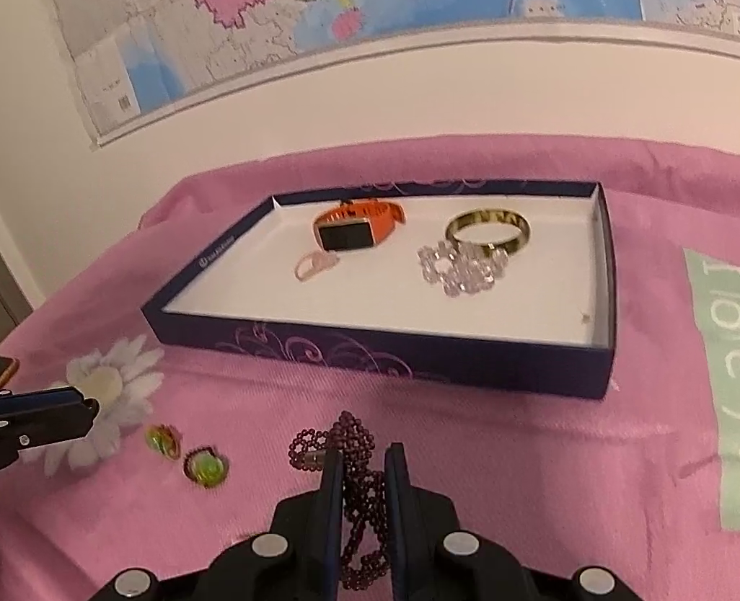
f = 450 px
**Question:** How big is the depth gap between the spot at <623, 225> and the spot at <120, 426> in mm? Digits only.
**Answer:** 48

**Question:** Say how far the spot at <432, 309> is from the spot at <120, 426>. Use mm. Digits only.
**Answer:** 208

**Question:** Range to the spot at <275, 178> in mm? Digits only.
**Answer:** 506

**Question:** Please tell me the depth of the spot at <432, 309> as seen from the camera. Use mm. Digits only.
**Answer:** 261

